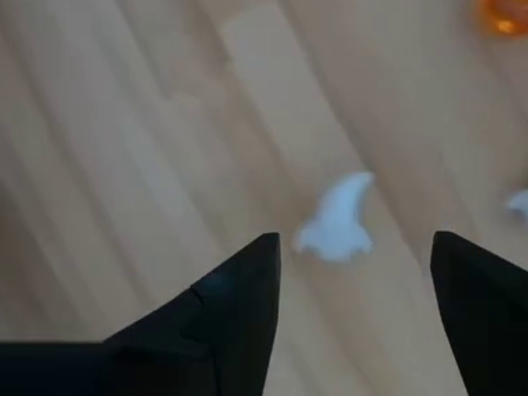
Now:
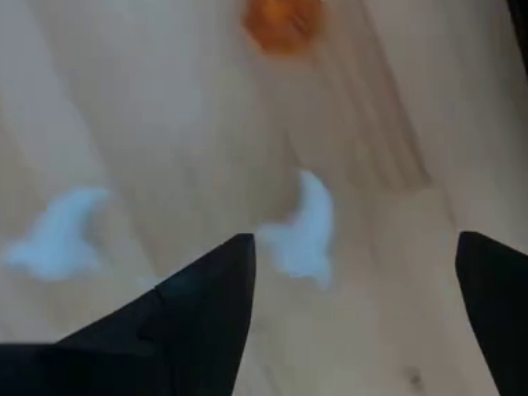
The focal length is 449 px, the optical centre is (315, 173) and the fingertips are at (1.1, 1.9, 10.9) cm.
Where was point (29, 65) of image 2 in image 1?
[290, 74]
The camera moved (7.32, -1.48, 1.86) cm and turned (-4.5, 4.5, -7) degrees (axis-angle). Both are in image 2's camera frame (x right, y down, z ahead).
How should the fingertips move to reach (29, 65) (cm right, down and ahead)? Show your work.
Match in image 1: (290, 74)
Lens distortion: small
Corrected for the turn = (290, 74) rotated by (4.5, -4.5, 7) degrees = (268, 31)
Parallax in x = 268 − 29 = 239 px
Pixels from centre = 268 − 315 = -47 px
Depth = (focal length × move right − pixels from centre × move ahead) / parallax = (449 × 7.32 − (-47) × 1.86) / 239 = (3286.68 − (-87.42)) / 239 = 3374.1 / 239 = 14.1 cm
Right of the camera = (x − centre x) × depth / focal length = (29 − 315) × 14.1 / 449 = -9.0 cm
Down from the camera = (y − centre y) × depth / focal length = (65 − 173) × 14.1 / 449 = -3.4 cm
Offset = (right, down, depth) − fingertips = (-9.0, -3.4, 14.1) − (1.1, 1.9, 10.9) = (-10.1, -5.3, 3.2) cm
Between the fingers? no
